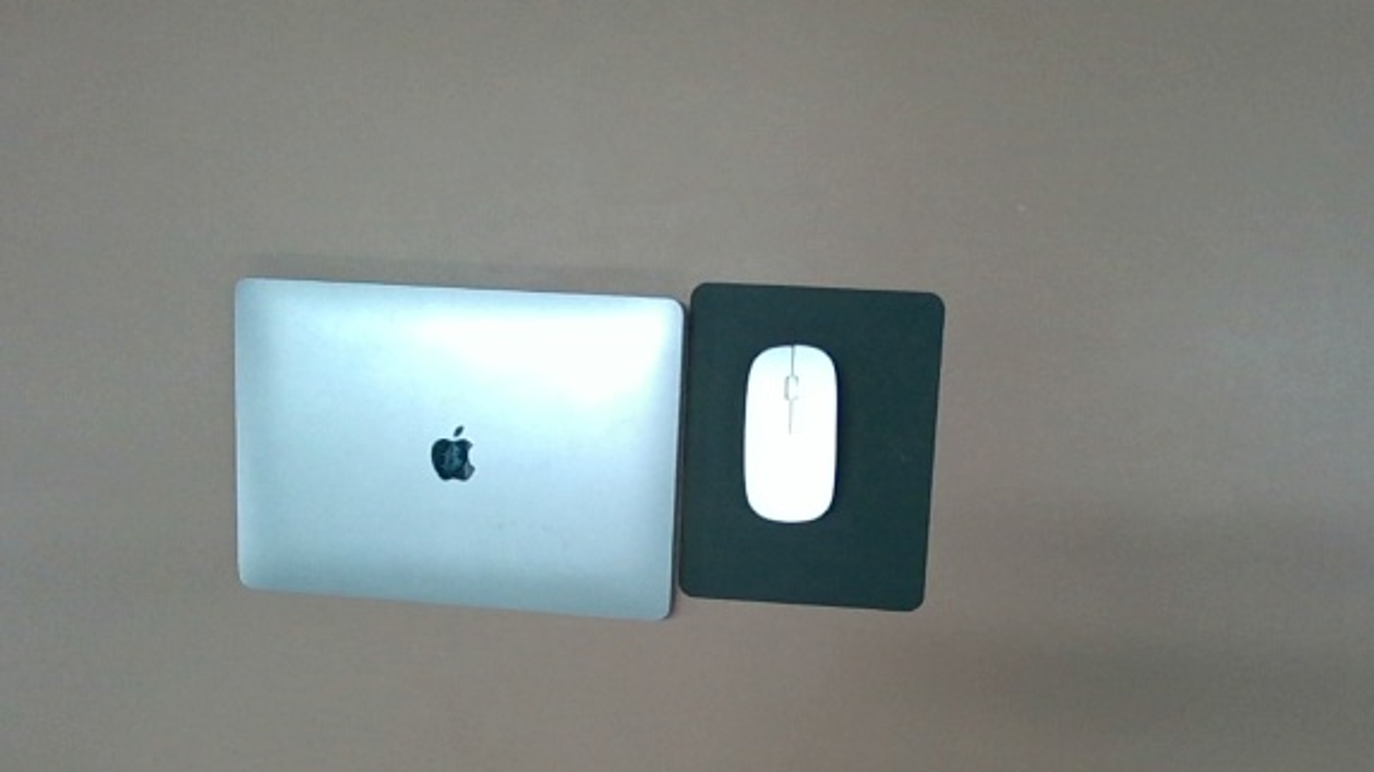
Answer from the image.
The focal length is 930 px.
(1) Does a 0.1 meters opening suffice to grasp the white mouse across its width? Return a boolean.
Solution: true
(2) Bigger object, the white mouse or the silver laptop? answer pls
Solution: It's the silver laptop.
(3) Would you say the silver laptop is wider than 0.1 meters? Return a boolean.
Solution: true
